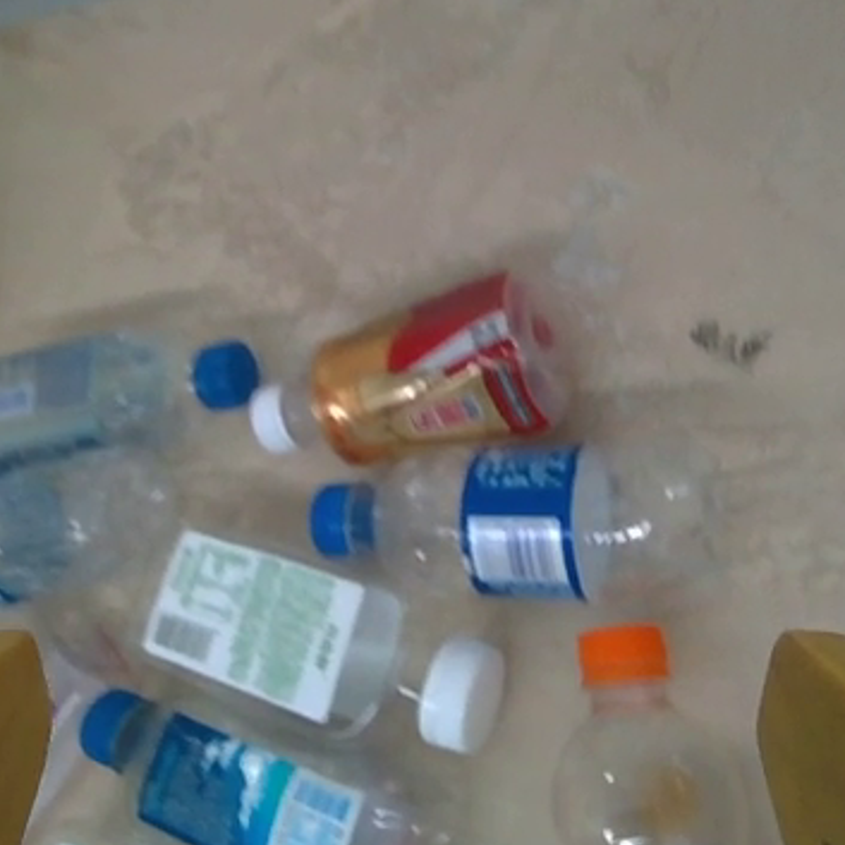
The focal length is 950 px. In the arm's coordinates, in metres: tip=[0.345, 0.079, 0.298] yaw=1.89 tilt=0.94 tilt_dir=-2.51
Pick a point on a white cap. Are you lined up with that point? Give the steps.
White cap: at (463, 685)
Where the gripper would land if it went straight down: (719, 721)
Offset right in the image ~ -0.082 m
Offset up in the image ~ 0.012 m
Image right, in the arm's axes = (cos(yaw), sin(yaw)) = (cos(1.89), sin(1.89)) = (-0.314, 0.949)
Image up, in the arm's axes = (-sin(yaw), cos(yaw)) = (-0.949, -0.314)
Move = offset right * image right + offset up * image up = -0.082 * (-0.314, 0.949) + 0.012 * (-0.949, -0.314) = (0.014, -0.082) m
Target = tip + move = (0.345, 0.079) + (0.014, -0.082) = (0.359, -0.003) m
Distance to move = sqrt(0.014**2 + (-0.082)**2) = 0.083 m
Lined up (within 0.02 m)? 0.083 >= 0.02, so no
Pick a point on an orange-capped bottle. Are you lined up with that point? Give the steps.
Orange-capped bottle: at (649, 788)
Where the gripper would land if it went straight down: (719, 721)
Offset right in the image ~ -0.018 m
Offset up in the image ~ -0.020 m
Image right, in the arm's axes = (cos(yaw), sin(yaw)) = (cos(1.89), sin(1.89)) = (-0.314, 0.949)
Image up, in the arm's axes = (-sin(yaw), cos(yaw)) = (-0.949, -0.314)
Move = offset right * image right + offset up * image up = -0.018 * (-0.314, 0.949) + (-0.020) * (-0.949, -0.314) = (0.025, -0.011) m
Target = tip + move = (0.345, 0.079) + (0.025, -0.011) = (0.370, 0.068) m
Distance to move = sqrt(0.025**2 + (-0.011)**2) = 0.027 m
Lined up (within 0.02 m)? 0.027 >= 0.02, so no
